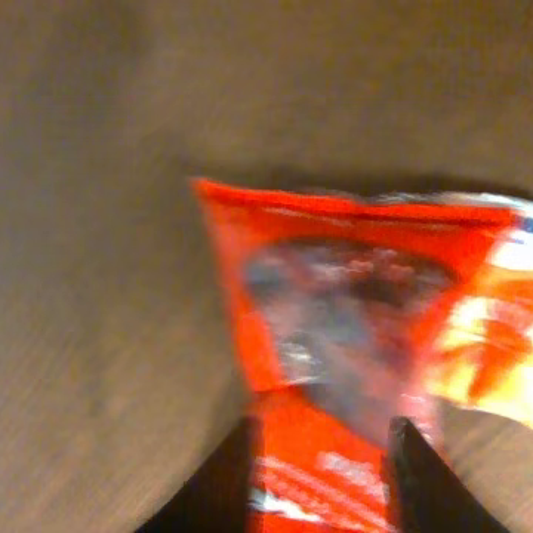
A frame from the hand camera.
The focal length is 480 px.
On which side, left or right, of the fingers is the orange-red snack packet near [350, 271]?
Answer: right
What is the remaining forward travel for the fingers to reach the orange-red snack packet near [350, 271] in mm? Number only.
Answer: 100
